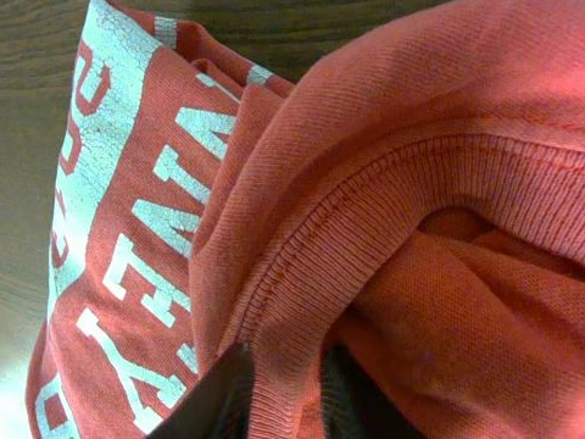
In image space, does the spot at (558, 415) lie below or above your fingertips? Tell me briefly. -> The spot at (558, 415) appears below the fingertips in the photo.
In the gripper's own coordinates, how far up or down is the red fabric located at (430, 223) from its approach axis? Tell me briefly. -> 34 mm up relative to the gripper axis.
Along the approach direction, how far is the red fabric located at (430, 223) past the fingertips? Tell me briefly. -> Approx. 8 mm.
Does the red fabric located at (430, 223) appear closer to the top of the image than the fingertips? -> Yes.
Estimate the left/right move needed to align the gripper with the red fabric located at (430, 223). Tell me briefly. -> Should be 32 mm to the right.
